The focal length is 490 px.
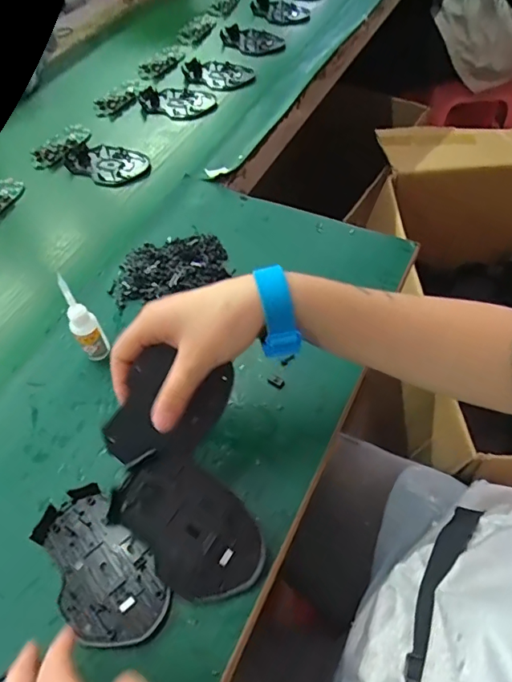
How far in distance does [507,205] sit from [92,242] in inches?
27.88

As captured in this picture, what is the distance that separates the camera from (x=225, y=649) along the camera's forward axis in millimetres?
322

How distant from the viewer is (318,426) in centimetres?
41.1

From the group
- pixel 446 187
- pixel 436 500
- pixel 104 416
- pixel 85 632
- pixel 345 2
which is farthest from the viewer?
pixel 345 2

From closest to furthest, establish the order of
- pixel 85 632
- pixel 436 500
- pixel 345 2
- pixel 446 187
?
1. pixel 85 632
2. pixel 436 500
3. pixel 446 187
4. pixel 345 2

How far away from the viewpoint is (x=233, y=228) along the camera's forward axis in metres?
0.560

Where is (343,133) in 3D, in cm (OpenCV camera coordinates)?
(15.4, -36.4, 85.2)

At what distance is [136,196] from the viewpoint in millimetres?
604

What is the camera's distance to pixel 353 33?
0.846 m

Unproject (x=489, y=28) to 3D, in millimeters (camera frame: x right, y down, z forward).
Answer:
(548, -732, 1137)

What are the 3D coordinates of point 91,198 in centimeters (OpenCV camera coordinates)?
(-21.4, -18.4, 62.9)

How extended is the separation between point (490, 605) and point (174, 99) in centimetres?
74.5

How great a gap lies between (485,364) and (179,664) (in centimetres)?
29.1

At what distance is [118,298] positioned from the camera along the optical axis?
1.654 feet

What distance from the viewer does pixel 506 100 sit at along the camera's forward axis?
138.5cm

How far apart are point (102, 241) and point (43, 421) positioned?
23.1cm

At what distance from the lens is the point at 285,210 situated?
0.567 m

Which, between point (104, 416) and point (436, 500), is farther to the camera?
point (436, 500)

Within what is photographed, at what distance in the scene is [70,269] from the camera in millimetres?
535

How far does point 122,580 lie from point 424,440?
39.7 centimetres

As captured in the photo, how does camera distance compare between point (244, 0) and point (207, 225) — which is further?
point (244, 0)

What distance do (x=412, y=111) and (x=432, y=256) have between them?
0.318m

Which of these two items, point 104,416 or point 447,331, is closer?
point 447,331
